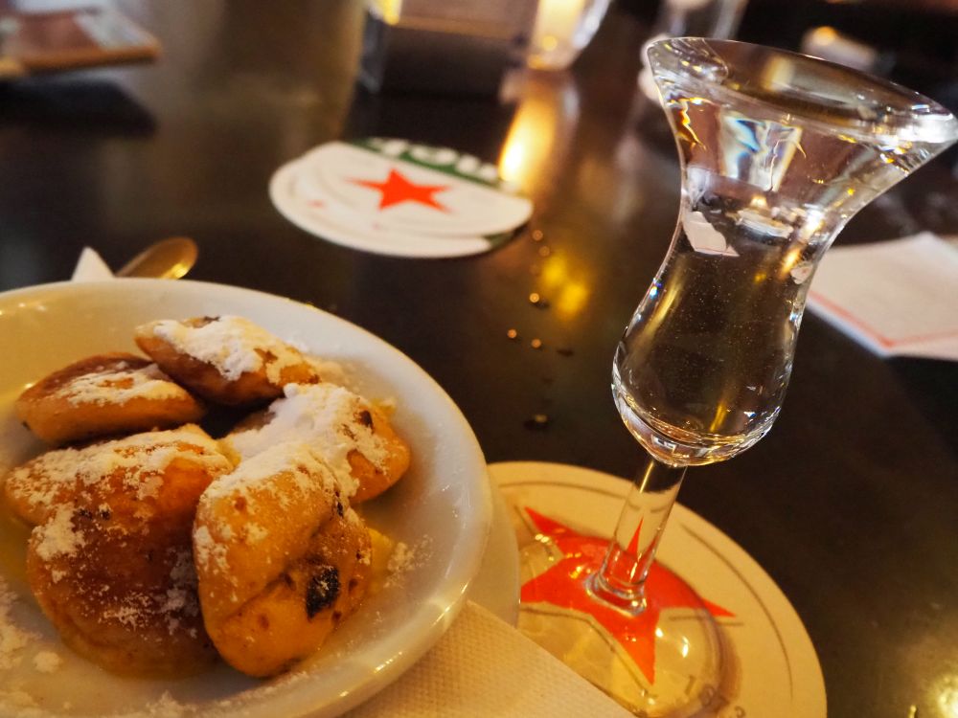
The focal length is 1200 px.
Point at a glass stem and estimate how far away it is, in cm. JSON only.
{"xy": [638, 536], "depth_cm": 29.0}
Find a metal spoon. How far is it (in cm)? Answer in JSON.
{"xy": [163, 259], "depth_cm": 36.6}
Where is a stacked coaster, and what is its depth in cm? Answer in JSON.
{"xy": [398, 199], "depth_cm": 45.8}
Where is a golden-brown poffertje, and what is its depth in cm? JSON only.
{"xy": [123, 549], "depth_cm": 23.9}
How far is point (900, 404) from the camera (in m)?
0.393
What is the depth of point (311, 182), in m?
0.456
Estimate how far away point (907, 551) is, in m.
0.328
